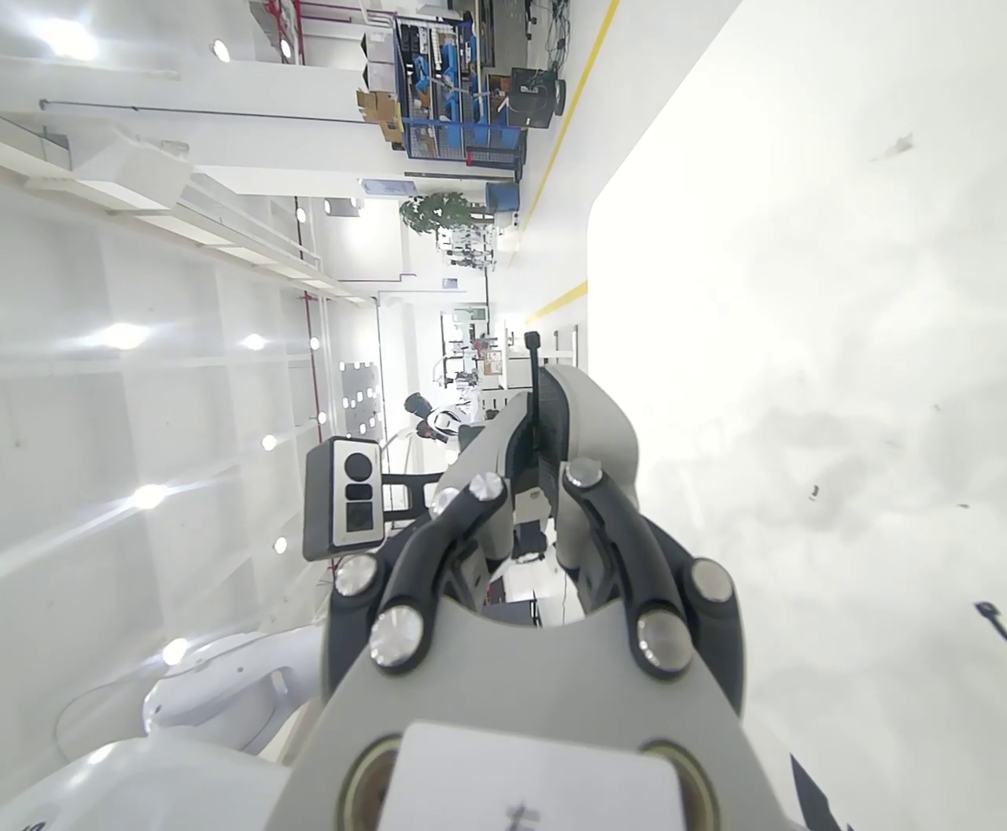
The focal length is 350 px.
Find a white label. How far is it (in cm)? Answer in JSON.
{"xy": [456, 777], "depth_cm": 4.5}
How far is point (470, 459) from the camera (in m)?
0.10
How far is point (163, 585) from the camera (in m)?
3.76
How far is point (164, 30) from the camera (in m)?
3.67
